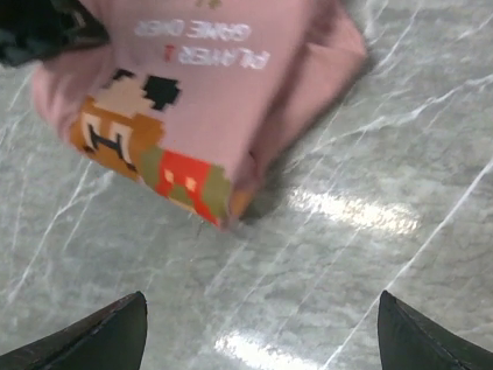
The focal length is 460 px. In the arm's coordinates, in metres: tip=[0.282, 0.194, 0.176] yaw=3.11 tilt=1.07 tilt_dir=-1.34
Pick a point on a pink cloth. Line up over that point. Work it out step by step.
Pink cloth: at (222, 64)
Spot straight below the gripper: (381, 308)
Offset right in the image ≈ -0.096 m
Offset up in the image ≈ 0.170 m
Image right, in the arm's axes = (cos(yaw), sin(yaw)) = (cos(3.11), sin(3.11)) = (-1.000, 0.032)
Image up, in the arm's axes = (-sin(yaw), cos(yaw)) = (-0.032, -1.000)
Move = offset right × image right + offset up × image up = -0.096 × (-1.000, 0.032) + 0.170 × (-0.032, -1.000) = (0.091, -0.173) m
New position = tip + move = (0.282, 0.194) + (0.091, -0.173) = (0.373, 0.021) m
Length of the move = √(0.091² + (-0.173)²) = 0.195 m
Lined up before moving (within 0.02 m)? 0.195 ≥ 0.02, so no
